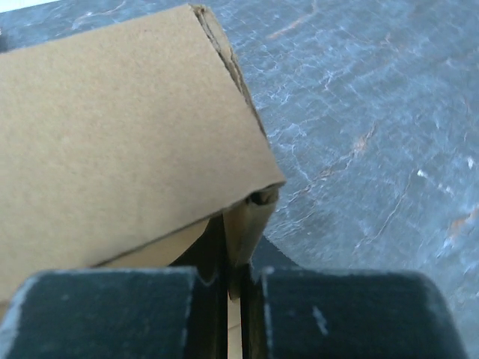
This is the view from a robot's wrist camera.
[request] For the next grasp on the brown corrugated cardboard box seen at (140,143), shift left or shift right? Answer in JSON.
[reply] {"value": "left"}
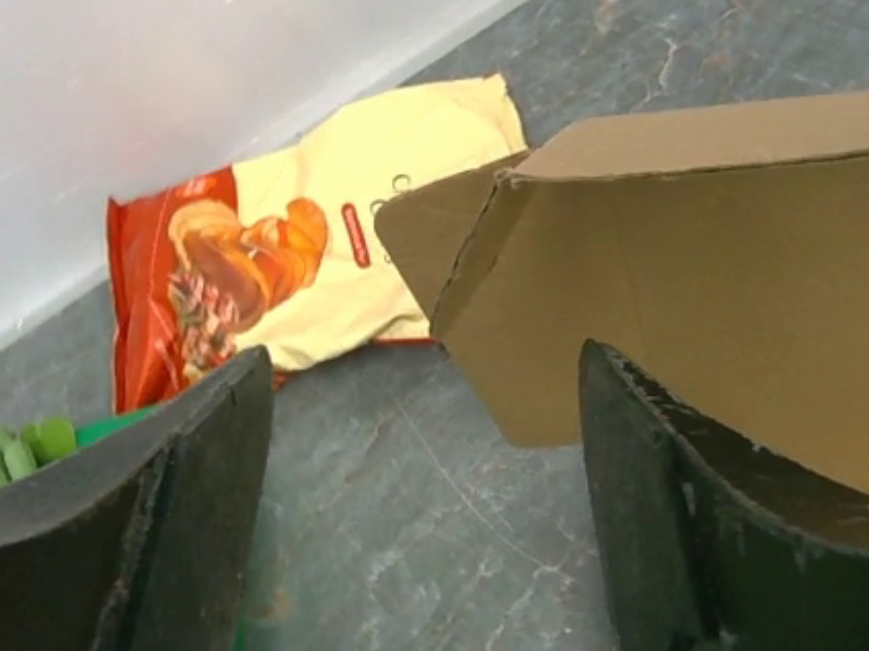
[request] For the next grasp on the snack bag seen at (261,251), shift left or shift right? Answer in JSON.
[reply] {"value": "left"}
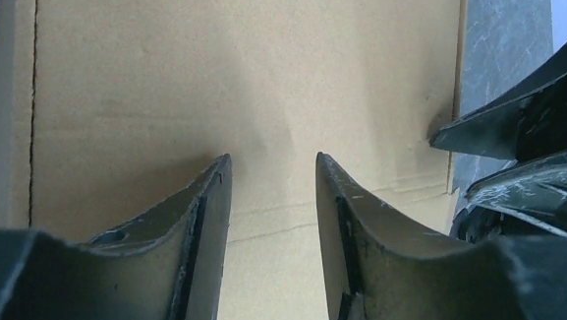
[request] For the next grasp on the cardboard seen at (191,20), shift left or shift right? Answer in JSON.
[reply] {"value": "left"}
